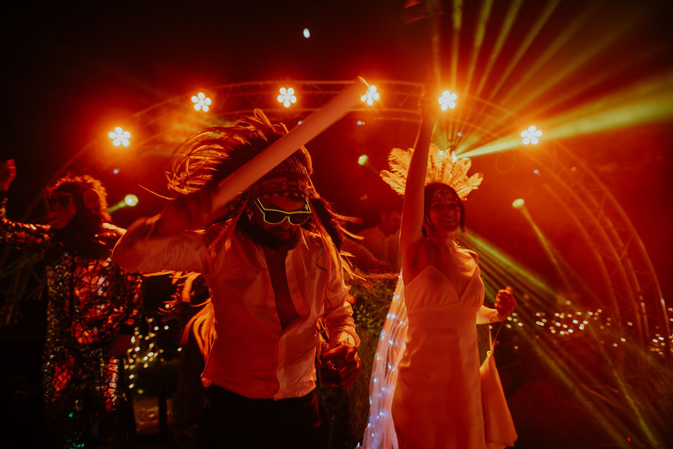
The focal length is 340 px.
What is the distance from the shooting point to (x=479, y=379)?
7.82 feet

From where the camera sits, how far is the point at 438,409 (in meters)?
2.18

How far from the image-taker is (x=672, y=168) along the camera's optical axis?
8656 mm

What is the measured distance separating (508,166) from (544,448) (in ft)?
23.7

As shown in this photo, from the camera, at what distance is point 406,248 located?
8.13 ft

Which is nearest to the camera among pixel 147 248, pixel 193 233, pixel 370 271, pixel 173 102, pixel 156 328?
pixel 147 248

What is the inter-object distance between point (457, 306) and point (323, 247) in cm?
104

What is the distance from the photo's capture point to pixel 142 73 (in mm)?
8055

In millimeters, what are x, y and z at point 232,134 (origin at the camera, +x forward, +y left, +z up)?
(1961, 601, 520)

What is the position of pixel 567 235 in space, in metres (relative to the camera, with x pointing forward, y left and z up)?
(9.62, -6.55, -0.32)

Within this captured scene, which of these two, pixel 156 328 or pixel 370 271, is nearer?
pixel 156 328

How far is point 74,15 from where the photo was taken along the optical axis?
22.5 ft

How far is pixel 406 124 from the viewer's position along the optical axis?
891cm

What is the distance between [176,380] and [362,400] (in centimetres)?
246

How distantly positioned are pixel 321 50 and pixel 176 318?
7527 millimetres

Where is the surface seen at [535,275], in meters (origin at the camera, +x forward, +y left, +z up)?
(9.66, -5.67, -1.46)

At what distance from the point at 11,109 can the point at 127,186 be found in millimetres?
2528

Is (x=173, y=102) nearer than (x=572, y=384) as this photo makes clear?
No

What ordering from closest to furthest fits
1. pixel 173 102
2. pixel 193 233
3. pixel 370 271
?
pixel 193 233, pixel 370 271, pixel 173 102

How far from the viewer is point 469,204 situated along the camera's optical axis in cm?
954

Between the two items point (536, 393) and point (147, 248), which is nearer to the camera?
point (147, 248)

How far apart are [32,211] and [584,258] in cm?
1389

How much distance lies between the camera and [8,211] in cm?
747
